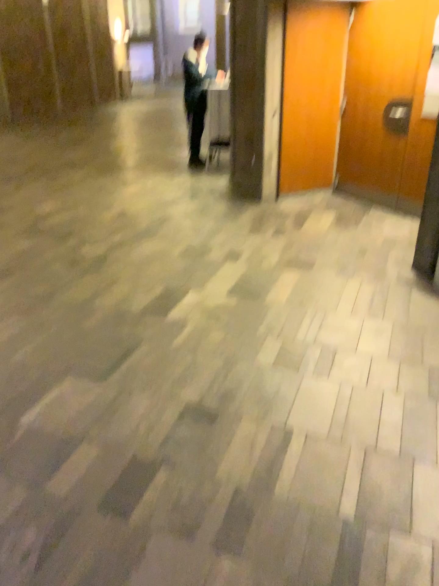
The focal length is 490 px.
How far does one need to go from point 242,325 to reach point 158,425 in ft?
3.76

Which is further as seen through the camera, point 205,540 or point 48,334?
point 48,334

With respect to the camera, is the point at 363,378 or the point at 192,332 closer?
the point at 363,378

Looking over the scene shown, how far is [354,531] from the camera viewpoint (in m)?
1.87

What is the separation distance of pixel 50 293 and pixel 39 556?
2457 mm

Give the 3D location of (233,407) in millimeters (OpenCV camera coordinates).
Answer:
(78, 637, 2566)

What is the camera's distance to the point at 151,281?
13.5ft

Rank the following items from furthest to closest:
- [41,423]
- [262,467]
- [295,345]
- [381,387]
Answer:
[295,345], [381,387], [41,423], [262,467]

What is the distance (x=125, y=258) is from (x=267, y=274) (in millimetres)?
1394

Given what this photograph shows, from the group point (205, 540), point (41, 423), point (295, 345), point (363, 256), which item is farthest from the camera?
point (363, 256)

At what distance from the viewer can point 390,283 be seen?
4.02 metres

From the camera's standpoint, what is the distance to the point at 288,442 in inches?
91.2

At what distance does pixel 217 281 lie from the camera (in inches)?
160

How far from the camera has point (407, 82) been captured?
4.90 m

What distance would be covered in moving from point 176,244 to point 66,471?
3052 mm

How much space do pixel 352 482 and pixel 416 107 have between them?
4.02m

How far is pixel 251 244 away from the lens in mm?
4863

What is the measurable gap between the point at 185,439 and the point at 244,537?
0.60m

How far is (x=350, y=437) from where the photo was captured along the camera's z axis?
2342mm

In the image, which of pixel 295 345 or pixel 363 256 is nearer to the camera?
pixel 295 345

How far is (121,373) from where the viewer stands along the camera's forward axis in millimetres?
2879

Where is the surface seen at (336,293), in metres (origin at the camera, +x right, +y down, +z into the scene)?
(0.93, 0.05, 3.86)

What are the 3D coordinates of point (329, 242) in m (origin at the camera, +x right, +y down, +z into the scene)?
(1.13, -0.45, 4.94)
